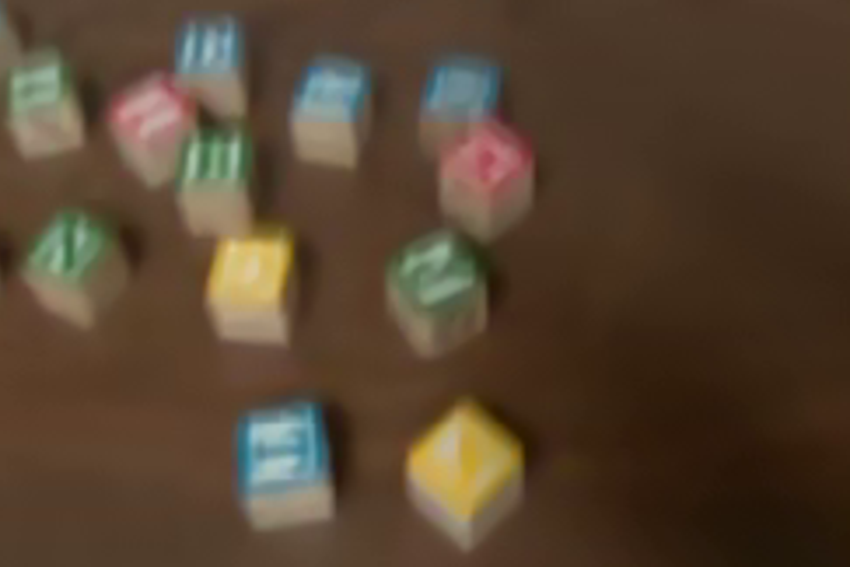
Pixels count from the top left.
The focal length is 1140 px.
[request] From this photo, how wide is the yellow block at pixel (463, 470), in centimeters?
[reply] Approximately 4.3 cm
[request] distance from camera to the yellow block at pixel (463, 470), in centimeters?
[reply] Approximately 39.3 cm
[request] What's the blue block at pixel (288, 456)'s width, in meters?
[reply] Approximately 0.033 m
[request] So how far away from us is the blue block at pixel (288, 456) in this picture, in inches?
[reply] Approximately 15.8 in
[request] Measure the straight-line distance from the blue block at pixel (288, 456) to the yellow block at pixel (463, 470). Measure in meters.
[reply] Approximately 0.062 m
